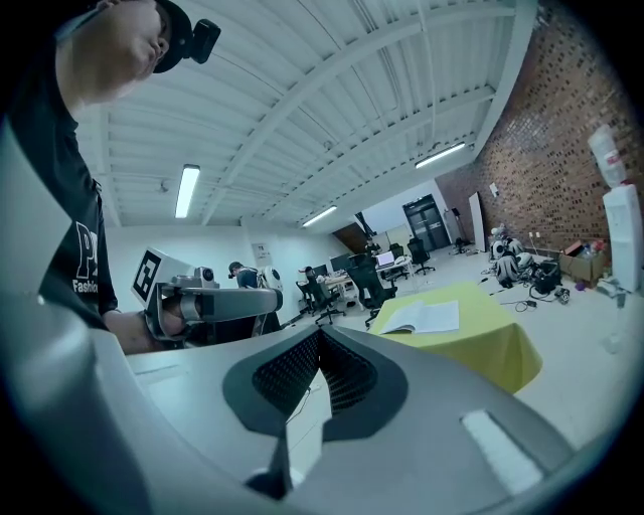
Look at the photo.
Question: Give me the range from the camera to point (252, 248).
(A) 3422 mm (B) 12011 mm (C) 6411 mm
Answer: (A)

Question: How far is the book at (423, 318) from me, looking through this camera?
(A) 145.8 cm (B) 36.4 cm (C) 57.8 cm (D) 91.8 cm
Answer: (C)

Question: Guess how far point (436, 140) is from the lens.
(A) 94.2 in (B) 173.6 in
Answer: (A)

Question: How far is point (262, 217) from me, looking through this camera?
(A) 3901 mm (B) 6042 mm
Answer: (A)

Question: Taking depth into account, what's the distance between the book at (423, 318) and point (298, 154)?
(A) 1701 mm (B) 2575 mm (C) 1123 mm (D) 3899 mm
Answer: (B)

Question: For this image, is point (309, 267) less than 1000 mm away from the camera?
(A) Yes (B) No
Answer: (B)

